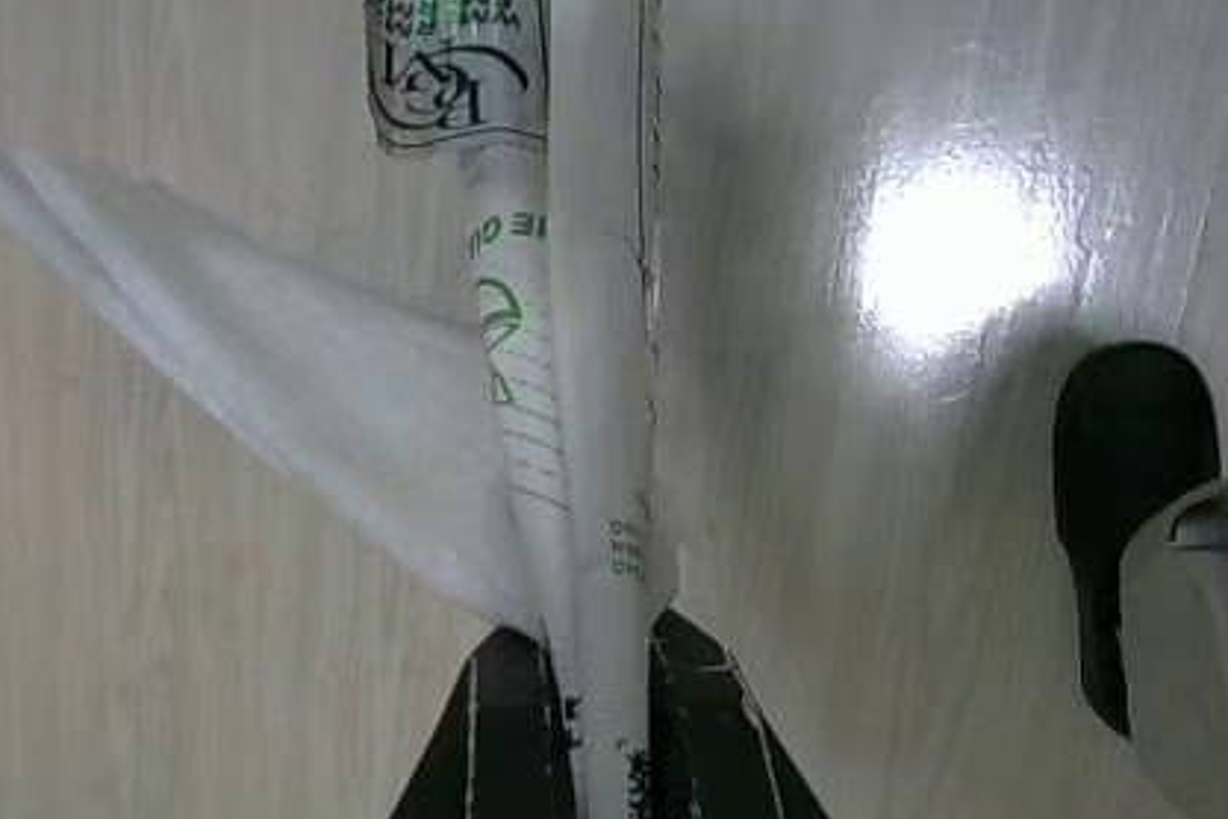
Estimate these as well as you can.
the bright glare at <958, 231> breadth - 9.2cm
